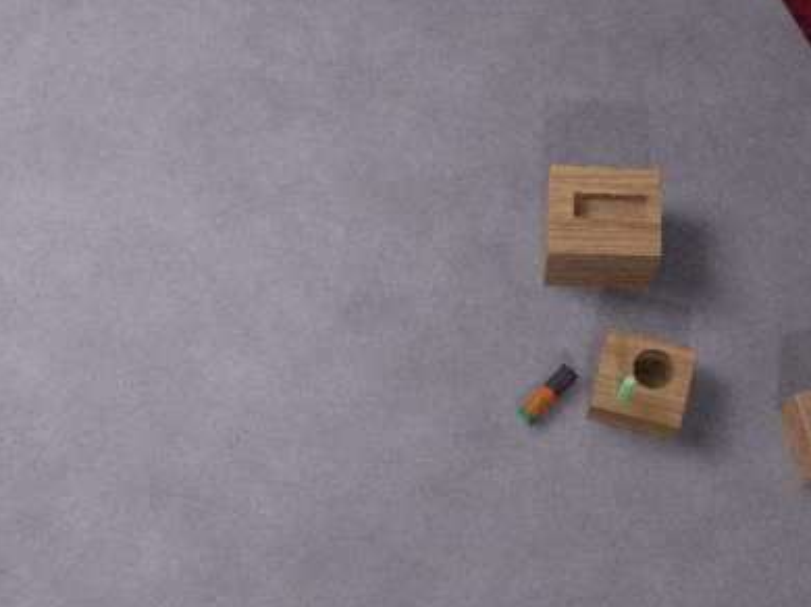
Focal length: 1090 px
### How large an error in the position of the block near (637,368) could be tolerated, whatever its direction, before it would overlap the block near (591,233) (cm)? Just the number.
4.4

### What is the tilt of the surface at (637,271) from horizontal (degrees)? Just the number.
90

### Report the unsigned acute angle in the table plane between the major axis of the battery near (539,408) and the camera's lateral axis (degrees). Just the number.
46

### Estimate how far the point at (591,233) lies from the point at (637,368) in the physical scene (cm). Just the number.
10.3

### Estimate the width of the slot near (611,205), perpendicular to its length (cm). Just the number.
1.8

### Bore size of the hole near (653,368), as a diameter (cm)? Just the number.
2.9

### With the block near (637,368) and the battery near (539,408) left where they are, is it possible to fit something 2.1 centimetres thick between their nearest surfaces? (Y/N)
N

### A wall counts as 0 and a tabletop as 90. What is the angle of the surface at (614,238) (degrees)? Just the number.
90

